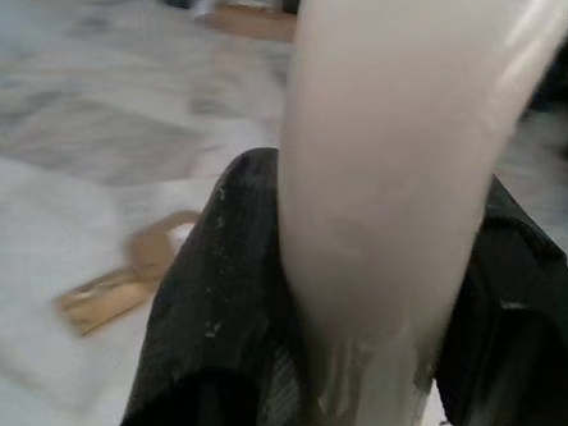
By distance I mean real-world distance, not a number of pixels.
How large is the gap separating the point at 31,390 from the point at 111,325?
0.155 metres

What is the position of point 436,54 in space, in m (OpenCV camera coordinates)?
(0.023, -0.024, 0.076)

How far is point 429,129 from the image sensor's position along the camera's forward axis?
80 mm

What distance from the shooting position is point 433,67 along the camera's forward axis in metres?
0.077

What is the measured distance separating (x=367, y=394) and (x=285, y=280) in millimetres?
19

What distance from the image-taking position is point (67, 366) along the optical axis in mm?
870

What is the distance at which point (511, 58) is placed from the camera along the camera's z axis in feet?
0.247

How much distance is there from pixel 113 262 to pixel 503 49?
1.027 m

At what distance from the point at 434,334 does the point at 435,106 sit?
0.034m

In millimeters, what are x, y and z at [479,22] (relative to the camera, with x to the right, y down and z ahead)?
(28, -27, 73)

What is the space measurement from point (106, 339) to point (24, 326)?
0.455 feet

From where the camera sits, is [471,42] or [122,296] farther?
[122,296]

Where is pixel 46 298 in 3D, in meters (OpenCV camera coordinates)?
(-0.423, 0.152, 0.938)

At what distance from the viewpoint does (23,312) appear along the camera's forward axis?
913 millimetres

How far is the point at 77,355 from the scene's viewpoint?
0.884 metres

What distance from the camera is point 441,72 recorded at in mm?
77

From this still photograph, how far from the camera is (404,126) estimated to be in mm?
80

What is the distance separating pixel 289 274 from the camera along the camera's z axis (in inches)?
2.56

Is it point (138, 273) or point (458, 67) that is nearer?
point (458, 67)

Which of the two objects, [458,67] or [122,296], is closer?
[458,67]
